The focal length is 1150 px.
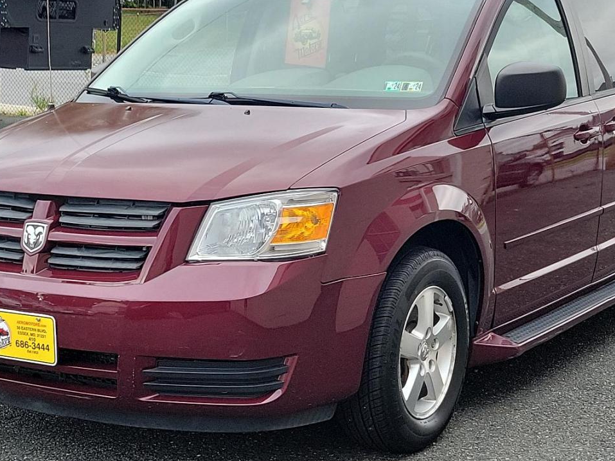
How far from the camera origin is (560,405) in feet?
15.1

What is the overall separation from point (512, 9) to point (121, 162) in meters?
1.88

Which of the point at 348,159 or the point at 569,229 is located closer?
the point at 348,159

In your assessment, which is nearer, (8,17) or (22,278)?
(22,278)

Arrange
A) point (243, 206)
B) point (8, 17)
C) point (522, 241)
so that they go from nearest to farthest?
point (243, 206) < point (522, 241) < point (8, 17)

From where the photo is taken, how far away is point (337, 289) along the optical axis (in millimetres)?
3559

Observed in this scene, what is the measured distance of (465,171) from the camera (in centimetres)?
414

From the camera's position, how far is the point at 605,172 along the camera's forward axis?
514 centimetres

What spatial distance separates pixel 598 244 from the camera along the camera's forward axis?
5.21m

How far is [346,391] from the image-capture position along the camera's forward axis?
3.68 metres

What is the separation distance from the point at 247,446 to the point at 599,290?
211 centimetres

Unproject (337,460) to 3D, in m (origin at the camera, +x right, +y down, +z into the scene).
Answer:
(0.10, 0.78, 3.96)

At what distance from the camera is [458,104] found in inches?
167

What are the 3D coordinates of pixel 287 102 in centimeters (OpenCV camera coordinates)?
(-8, -48, 435)

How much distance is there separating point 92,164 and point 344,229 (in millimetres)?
854

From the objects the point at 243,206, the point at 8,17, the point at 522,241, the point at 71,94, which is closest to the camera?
the point at 243,206

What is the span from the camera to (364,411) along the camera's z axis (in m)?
3.80

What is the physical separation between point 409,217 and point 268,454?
97 centimetres

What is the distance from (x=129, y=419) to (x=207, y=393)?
29cm

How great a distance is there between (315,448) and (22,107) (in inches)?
607

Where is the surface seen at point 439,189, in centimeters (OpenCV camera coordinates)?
(46, -14, 399)

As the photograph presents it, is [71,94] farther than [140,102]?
Yes

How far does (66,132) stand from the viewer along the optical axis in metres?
4.22
